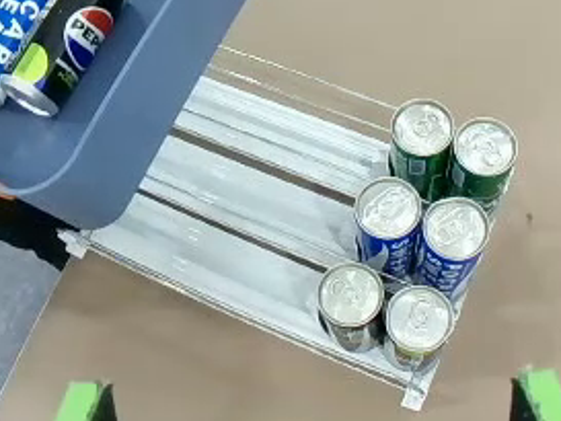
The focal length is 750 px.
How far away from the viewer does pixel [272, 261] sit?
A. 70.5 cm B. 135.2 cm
A
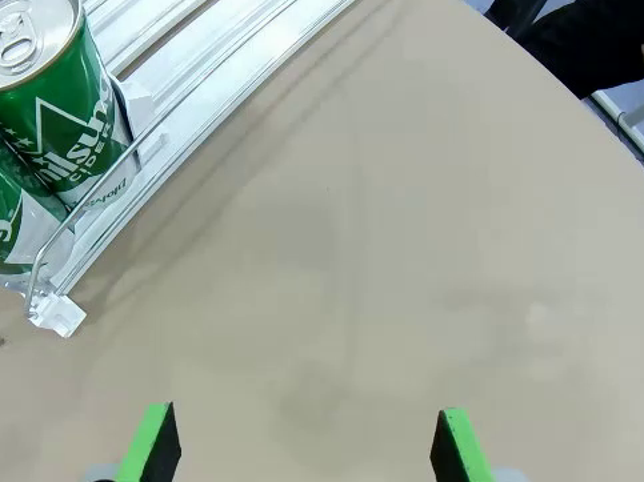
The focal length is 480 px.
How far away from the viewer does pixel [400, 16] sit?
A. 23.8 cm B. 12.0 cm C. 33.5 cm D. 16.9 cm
C
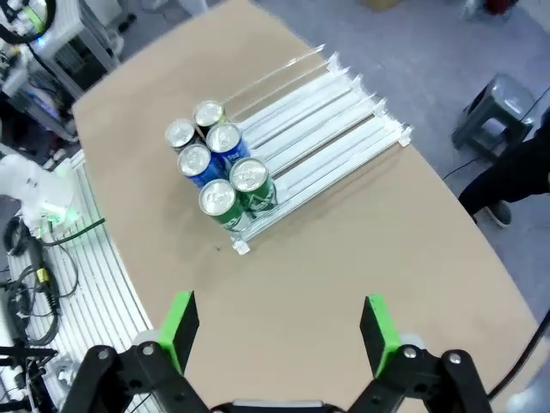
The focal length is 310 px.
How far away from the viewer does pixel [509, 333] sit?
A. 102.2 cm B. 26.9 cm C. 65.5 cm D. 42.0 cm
D
